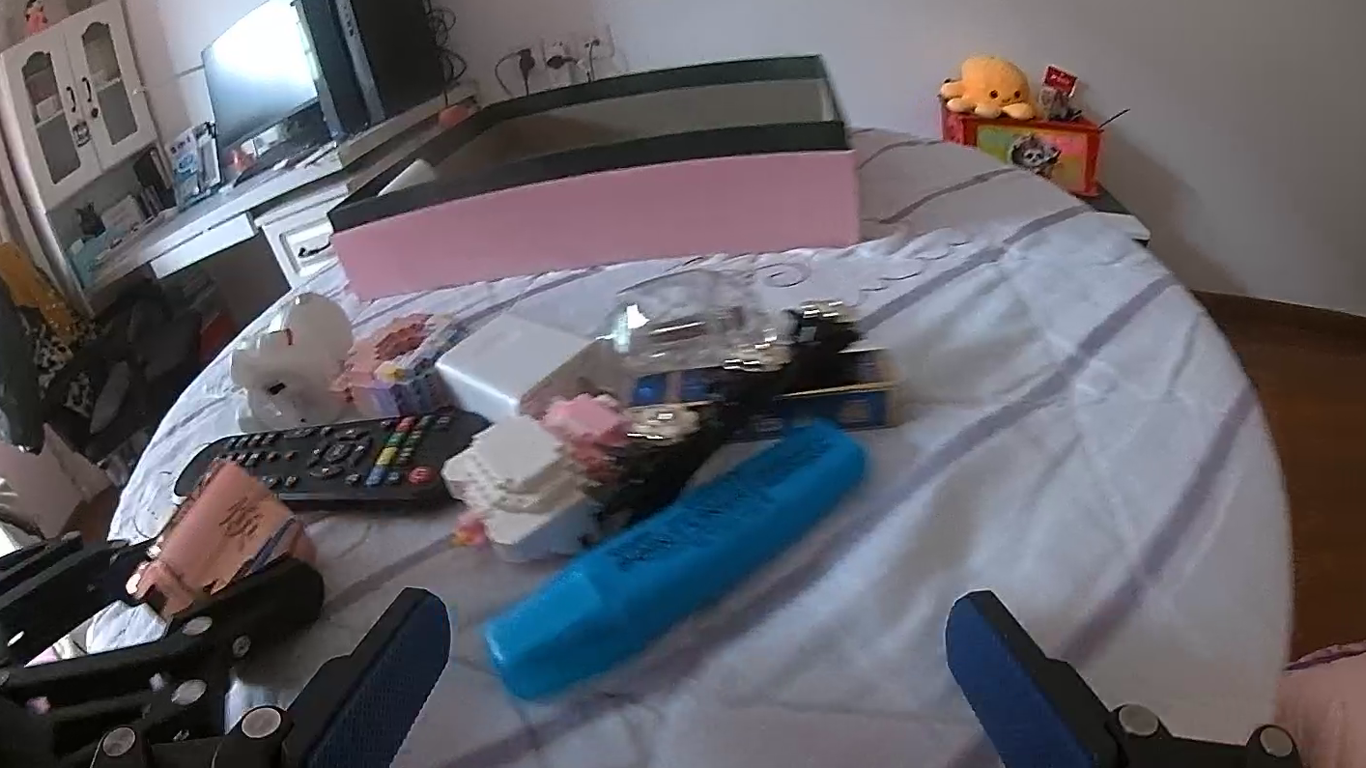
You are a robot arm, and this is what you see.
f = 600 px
> If this photo were rotated 180 degrees, which would then sit nearer the top edge, the white charger block at <509, 369> or the blue highlighter at <669, 565>?
the blue highlighter
> If the black remote at <375, 465> were pushed straight away from the blue highlighter at <669, 565>, which way would it move from the camera's view, right or left?
left
> Reading the image line by line, starting at the top like a page of text, which of the white charger block at <509, 369> or the blue highlighter at <669, 565> comes later?
the blue highlighter
> A guess about which side of the blue highlighter at <669, 565> the black remote at <375, 465> is on turned out correct. Which side was guessed, left or right?
left
